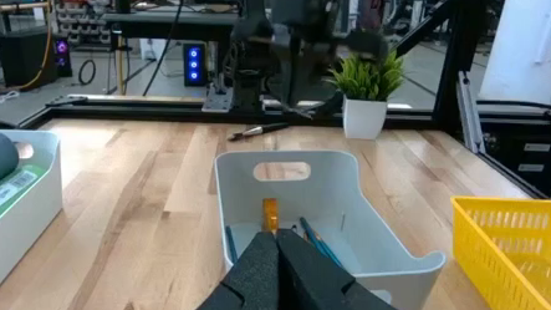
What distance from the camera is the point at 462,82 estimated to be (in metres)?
0.735

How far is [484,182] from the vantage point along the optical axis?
0.572 m

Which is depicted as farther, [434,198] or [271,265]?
[434,198]

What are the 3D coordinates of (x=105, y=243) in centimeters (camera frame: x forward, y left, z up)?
(36.9, 16.4, -8.5)

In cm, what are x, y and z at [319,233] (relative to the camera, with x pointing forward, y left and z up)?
(39.4, -4.1, -7.6)

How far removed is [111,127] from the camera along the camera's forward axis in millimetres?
688

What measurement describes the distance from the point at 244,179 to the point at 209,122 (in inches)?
15.18

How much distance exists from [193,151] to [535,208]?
42.7 centimetres

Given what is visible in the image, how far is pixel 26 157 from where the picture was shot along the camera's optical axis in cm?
41.6

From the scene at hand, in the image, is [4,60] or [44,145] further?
[4,60]

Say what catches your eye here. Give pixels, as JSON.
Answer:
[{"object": "brush handles", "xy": [320, 240]}]

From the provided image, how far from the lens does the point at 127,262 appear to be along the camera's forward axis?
348 mm

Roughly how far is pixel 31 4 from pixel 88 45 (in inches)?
24.08

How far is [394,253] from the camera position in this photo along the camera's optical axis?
317 millimetres

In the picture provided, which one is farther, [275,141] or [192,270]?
[275,141]

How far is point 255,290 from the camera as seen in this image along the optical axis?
2.75 inches

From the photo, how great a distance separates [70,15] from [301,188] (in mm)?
3854

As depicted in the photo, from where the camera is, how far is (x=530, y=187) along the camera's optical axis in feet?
1.856
